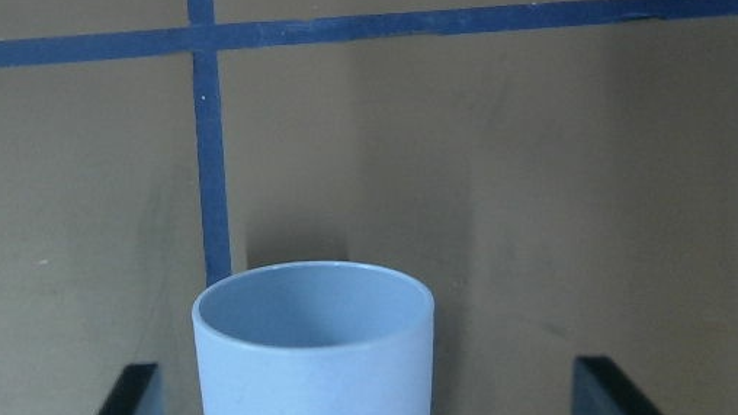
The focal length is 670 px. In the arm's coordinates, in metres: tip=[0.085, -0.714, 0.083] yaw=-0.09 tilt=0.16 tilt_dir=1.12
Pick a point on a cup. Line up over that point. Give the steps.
Cup: at (288, 399)
Spot straight below the gripper: (354, 352)
Error right in the picture ≈ -0.018 m
Error up in the picture ≈ -0.013 m
Picture right, in the arm's axes = (cos(yaw), sin(yaw)) = (cos(-0.09), sin(-0.09)) = (0.996, -0.090)
Picture up, in the arm's axes = (-sin(yaw), cos(yaw)) = (0.090, 0.996)
Move = error right · picture right + error up · picture up = -0.018 · (0.996, -0.090) + (-0.013) · (0.090, 0.996) = (-0.019, -0.011) m
Goal = tip + move = (0.085, -0.714) + (-0.019, -0.011) = (0.066, -0.725) m
Distance to move = √((-0.019)² + (-0.011)²) = 0.022 m
Lined up before the move (within 0.02 m)? 0.022 ≥ 0.02, so no
